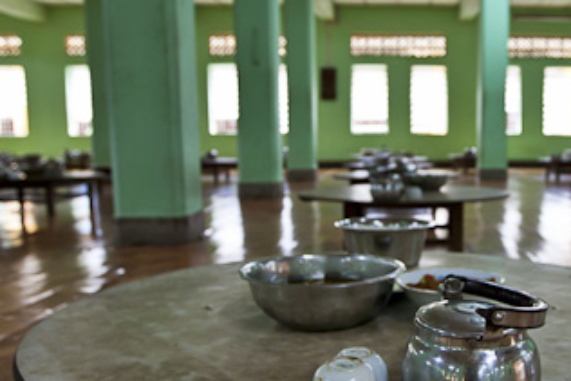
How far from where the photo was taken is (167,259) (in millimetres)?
4509

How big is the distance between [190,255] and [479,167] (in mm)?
8284

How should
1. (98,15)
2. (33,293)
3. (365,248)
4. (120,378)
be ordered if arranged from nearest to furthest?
(120,378) < (365,248) < (33,293) < (98,15)

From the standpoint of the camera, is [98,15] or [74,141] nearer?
[98,15]

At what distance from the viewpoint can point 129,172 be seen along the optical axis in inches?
205

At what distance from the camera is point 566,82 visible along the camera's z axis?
1650 cm

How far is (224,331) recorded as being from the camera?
4.41 feet

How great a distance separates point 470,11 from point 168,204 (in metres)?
11.6

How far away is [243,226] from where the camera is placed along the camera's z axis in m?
6.08

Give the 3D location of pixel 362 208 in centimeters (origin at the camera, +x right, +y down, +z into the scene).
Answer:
(44, 11, 406)

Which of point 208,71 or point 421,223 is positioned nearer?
point 421,223

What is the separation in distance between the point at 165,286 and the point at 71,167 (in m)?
12.1

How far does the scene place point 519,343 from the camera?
893 millimetres

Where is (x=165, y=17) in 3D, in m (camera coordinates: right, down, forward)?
(-0.79, -1.15, 5.09)

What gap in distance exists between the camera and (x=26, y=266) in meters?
4.38

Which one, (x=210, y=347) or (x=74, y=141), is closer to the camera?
(x=210, y=347)

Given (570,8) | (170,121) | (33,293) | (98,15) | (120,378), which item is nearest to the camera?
(120,378)

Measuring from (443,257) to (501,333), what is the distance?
1088mm

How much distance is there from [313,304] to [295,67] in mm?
10046

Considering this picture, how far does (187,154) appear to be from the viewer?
530 cm

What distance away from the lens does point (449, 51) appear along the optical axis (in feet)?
54.3

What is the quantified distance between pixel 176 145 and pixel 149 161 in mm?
223

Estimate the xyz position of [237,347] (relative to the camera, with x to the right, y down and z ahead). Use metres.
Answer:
(-0.08, 0.27, 1.24)
